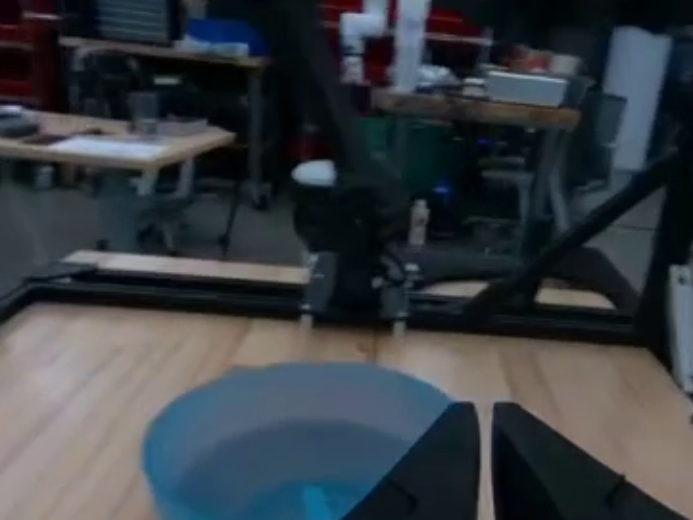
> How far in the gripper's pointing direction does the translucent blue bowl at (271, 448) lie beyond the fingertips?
Estimated 24.5 centimetres.
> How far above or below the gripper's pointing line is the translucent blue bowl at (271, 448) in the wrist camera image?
Estimate: 14.8 centimetres down.
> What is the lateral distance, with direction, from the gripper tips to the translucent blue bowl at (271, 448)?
Maybe 11.5 centimetres left.
